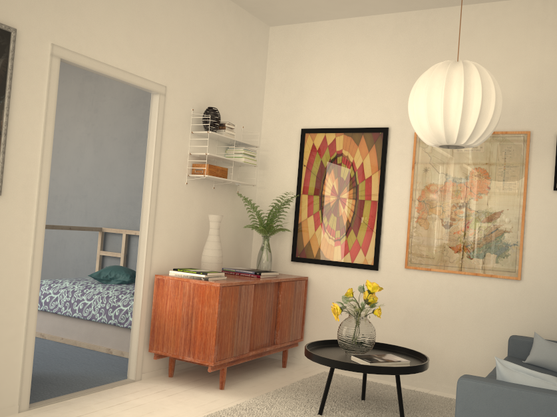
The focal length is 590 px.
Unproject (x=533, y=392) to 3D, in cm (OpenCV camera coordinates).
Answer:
(106, 77, 243)

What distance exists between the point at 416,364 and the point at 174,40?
2.72 meters

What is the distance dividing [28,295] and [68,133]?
142 inches

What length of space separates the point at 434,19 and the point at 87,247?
160 inches

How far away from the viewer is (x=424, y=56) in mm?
4558

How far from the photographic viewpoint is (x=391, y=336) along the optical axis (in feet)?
14.9

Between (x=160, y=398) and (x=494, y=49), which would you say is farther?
(x=494, y=49)

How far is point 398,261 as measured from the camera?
455cm

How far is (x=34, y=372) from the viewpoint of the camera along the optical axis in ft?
13.3

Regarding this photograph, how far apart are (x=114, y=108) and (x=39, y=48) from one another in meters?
2.95

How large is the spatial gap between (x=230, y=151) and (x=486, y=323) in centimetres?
235

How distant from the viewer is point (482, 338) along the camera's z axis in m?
4.20

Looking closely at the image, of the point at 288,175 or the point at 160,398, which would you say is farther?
the point at 288,175

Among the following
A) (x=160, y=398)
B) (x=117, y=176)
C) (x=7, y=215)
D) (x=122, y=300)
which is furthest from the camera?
(x=117, y=176)

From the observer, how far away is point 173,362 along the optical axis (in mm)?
4177

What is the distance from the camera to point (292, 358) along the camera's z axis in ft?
16.2

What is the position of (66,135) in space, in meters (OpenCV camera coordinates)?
(-2.30, -0.80, 6.49)

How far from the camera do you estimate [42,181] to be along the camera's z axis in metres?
3.28

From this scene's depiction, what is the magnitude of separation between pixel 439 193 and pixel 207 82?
195 centimetres

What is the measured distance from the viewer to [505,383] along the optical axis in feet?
8.29

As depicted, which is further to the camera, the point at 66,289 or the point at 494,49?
the point at 66,289

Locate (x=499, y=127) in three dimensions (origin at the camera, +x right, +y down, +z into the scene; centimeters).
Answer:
(160, -59, 424)

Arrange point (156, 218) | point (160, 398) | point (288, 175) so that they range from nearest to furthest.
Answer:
point (160, 398), point (156, 218), point (288, 175)
